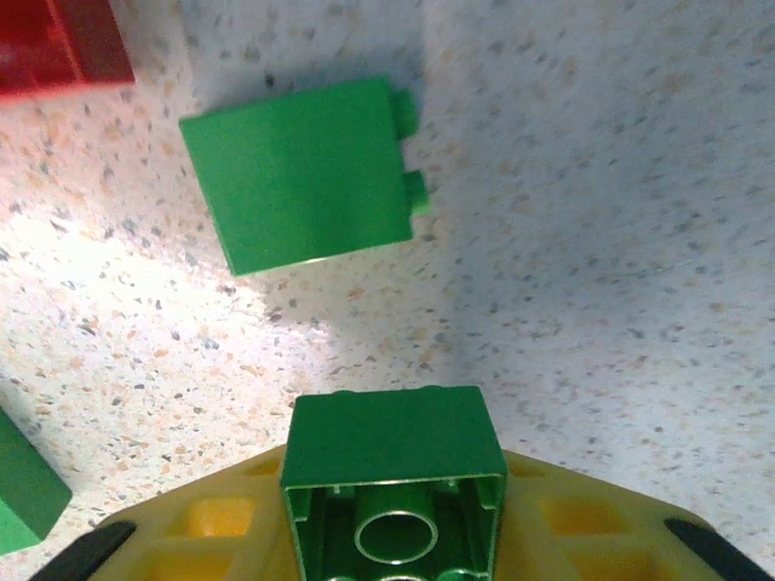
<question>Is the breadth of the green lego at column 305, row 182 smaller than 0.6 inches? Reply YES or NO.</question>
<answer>NO.</answer>
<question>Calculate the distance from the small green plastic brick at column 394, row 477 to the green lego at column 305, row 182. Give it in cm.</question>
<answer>~5.5 centimeters.</answer>
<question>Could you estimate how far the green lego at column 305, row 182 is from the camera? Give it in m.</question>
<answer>~0.090 meters.</answer>
